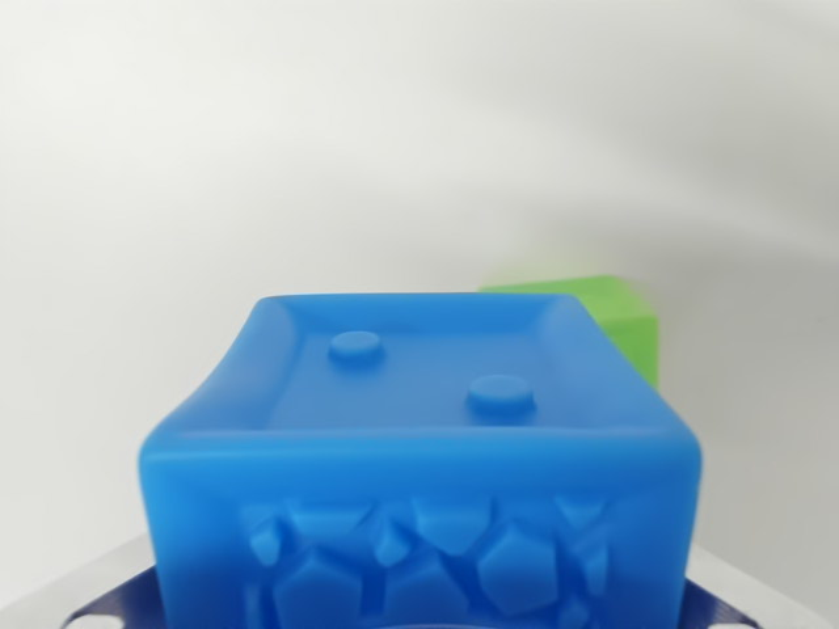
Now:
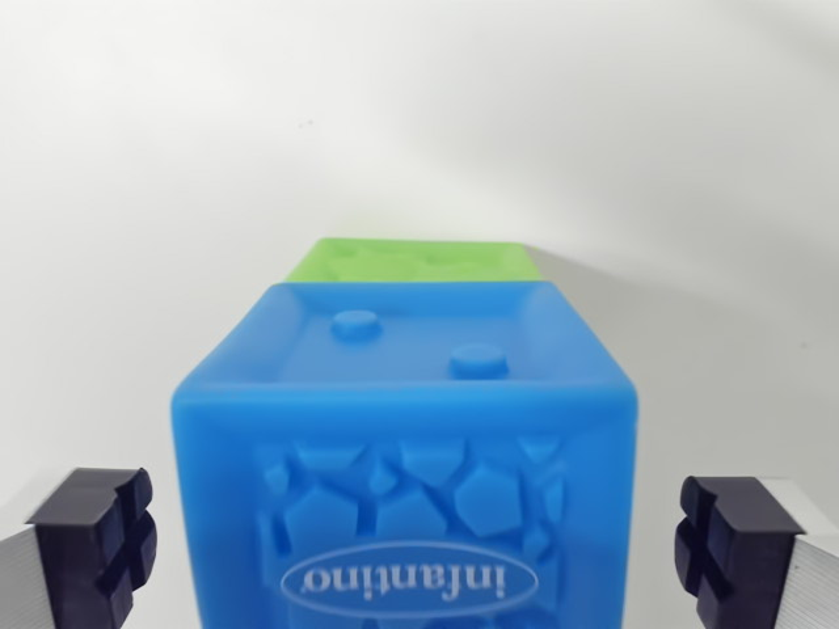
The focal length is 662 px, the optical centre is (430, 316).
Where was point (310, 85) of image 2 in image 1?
[466, 194]
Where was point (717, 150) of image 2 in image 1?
[738, 198]
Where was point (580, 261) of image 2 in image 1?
[654, 281]
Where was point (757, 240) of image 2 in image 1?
[773, 252]
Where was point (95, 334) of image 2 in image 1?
hidden
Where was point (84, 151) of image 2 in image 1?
[324, 254]
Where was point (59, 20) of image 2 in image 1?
[305, 175]
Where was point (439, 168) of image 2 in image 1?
[554, 234]
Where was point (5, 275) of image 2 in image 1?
hidden
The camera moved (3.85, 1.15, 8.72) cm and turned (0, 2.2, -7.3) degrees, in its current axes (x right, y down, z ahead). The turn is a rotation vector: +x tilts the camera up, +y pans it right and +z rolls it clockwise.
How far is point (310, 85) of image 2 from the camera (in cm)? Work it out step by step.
Same point in image 1: (466, 194)
Lens distortion: small
With the camera's turn undone = (466, 194) rotated by (0, -2.2, 7.3) degrees = (456, 198)
Disparity in x = 456 - 310 = 146 px
Pixels from centre = 456 - 430 = 26 px
Depth = (focal length * move right - pixels from centre * move ahead) / disparity = (662 * 3.85 - 26 * 8.72) / 146 = (2548.7 - 226.72) / 146 = 2321.98 / 146 = 15.9 cm
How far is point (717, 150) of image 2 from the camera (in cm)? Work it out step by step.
Same point in image 1: (738, 198)
Lens distortion: small
With the camera's turn undone = (738, 198) rotated by (0, -2.2, 7.3) degrees = (720, 238)
Disparity in y = 238 - 150 = 88 px
Pixels from centre = 238 - 316 = -78 px
Depth = (focal length * move down - pixels from centre * move ahead) / disparity = (662 * 1.15 - (-78) * 8.72) / 88 = (761.3 - (-680.16)) / 88 = 1441.46 / 88 = 16.4 cm
